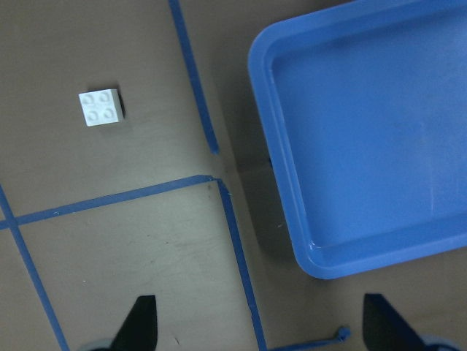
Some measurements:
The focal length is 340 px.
- What distance is the blue tray at (359,82) from the camera at?
- approx. 350 mm
- Could you tell me how far to the left or right the blue tray at (359,82) is from the fingers?
- right: 114 mm
- how far up or down should you move the gripper, in its own frame, to line up on the blue tray at (359,82)?
- up: 133 mm
